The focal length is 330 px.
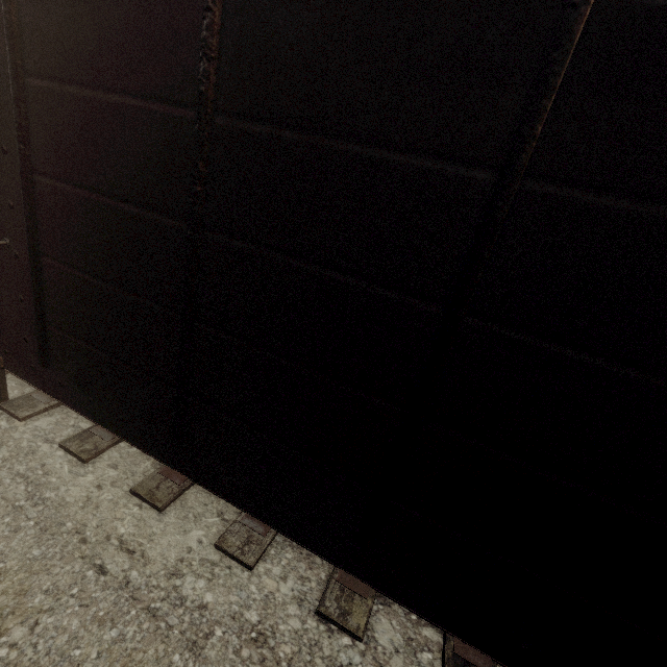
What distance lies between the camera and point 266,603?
8.87ft

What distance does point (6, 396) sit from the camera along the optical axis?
295 centimetres

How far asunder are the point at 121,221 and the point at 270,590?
9.86 ft

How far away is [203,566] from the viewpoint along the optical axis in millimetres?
2852

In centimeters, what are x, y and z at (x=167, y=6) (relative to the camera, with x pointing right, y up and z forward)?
(-73, 143, 146)

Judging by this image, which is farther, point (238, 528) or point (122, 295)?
point (238, 528)

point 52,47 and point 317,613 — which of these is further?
point 317,613

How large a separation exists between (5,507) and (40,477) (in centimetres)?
30

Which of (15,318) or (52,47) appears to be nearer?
(52,47)

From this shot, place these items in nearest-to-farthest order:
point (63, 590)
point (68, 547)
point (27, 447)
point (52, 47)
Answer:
point (52, 47)
point (63, 590)
point (68, 547)
point (27, 447)

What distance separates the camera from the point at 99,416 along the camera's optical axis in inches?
98.4

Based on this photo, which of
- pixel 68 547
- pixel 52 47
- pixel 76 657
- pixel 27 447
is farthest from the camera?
pixel 27 447

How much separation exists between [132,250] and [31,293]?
106cm

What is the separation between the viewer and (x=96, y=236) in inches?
78.8

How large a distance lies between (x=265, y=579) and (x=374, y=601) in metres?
0.97

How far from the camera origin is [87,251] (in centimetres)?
207

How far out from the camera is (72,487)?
3.23 meters

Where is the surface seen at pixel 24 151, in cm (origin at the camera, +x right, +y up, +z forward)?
(-185, 109, 200)

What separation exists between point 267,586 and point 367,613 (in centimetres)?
86

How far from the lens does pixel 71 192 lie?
198 centimetres

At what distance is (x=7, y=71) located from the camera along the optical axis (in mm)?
1916

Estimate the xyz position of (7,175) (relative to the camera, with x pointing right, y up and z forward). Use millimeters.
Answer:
(-2110, 1023, 2160)

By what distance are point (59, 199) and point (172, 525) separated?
9.25 feet
